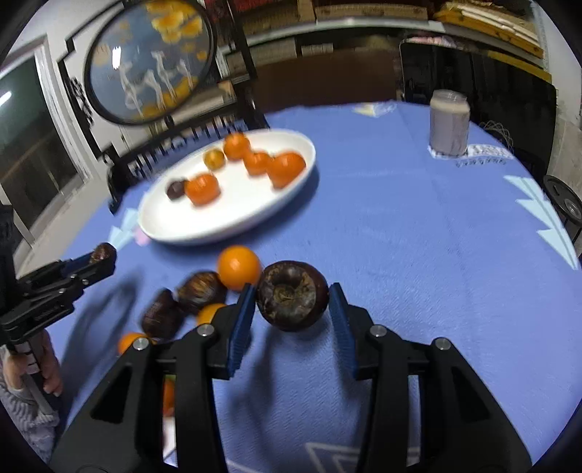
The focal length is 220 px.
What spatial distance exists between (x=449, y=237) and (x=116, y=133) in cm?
162.1

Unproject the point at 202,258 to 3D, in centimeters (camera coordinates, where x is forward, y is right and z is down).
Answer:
(21.9, -9.3, 2.9)

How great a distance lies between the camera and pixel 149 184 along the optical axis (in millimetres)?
416

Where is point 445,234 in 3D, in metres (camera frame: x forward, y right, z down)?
(0.171, 0.143, 0.003)

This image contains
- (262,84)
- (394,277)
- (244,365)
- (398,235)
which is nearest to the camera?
(244,365)

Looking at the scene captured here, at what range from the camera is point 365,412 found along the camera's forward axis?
96 mm

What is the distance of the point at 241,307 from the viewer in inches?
3.75

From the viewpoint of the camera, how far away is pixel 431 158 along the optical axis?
0.861 feet

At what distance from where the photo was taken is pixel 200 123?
1.313 ft

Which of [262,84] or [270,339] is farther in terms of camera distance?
[262,84]

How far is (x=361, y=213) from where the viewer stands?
217 millimetres

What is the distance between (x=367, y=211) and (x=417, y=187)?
7.6 cm

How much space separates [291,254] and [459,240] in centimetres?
15.9

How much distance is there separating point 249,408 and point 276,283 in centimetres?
9.1

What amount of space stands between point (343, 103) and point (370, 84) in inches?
6.72

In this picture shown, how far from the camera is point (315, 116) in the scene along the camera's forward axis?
1.507 feet

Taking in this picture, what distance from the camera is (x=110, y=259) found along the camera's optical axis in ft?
0.550

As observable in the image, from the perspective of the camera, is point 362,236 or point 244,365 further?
point 362,236

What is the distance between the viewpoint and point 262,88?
38.99 inches

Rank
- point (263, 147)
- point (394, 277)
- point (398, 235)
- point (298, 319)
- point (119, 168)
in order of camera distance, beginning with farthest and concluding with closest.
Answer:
1. point (119, 168)
2. point (263, 147)
3. point (398, 235)
4. point (394, 277)
5. point (298, 319)

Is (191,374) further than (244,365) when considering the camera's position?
No

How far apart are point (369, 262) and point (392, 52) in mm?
1040

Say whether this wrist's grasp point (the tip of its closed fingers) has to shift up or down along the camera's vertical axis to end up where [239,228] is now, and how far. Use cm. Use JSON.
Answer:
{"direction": "up", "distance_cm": 3.8}

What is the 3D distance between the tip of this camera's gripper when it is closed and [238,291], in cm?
6.2

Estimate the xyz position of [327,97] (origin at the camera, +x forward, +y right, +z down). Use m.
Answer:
(0.940, 0.175, -0.650)

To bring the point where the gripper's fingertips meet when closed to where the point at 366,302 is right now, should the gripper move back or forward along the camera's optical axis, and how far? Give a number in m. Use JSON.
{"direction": "forward", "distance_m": 0.021}

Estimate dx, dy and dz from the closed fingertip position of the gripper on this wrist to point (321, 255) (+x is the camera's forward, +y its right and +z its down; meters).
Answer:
(0.062, 0.025, -0.015)
